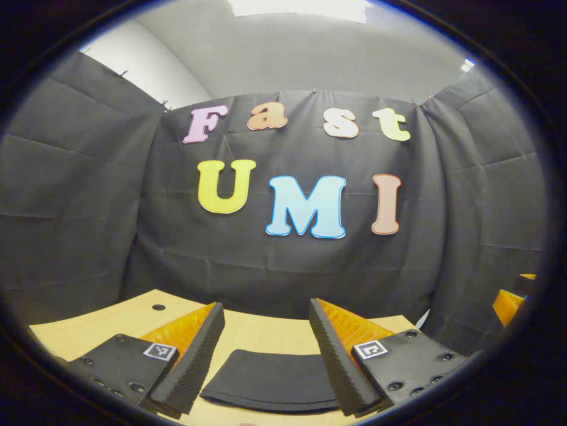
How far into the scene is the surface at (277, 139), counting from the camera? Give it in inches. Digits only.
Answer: 37.6
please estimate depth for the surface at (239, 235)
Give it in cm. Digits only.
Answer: 93.2
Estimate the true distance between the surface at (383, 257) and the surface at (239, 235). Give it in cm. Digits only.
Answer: 74.5
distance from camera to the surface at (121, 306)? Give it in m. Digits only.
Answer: 0.444
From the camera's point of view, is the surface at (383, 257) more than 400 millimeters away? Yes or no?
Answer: yes
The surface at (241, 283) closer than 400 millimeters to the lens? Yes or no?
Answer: no
